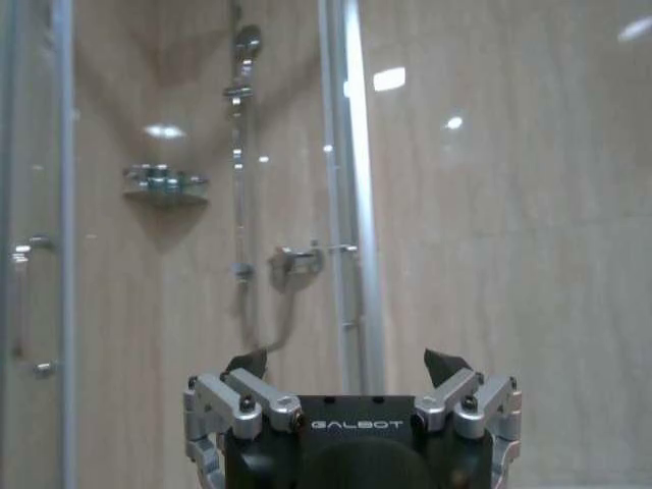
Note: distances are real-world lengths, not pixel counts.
> Let me check the distance from pixel (x=280, y=36) to pixel (x=122, y=137). Tell me briefly.
Somewhere around 0.70 meters.
> depth from camera for pixel (x=423, y=173)
Tell me briefly.
That's 1.26 meters.
> Looking at this photo, what's the depth of pixel (x=122, y=137)? Tell me briefly.
1.26 meters.
> Give the depth of pixel (x=524, y=68) relative to the camera. Tell me briefly.
That's 1.22 meters.
> What depth does the camera see pixel (x=357, y=40) at? Tell me briefly.
The camera is 1.30 meters from pixel (x=357, y=40).
> Let me know the depth of pixel (x=534, y=119). Tell me briefly.
Roughly 1.20 meters.
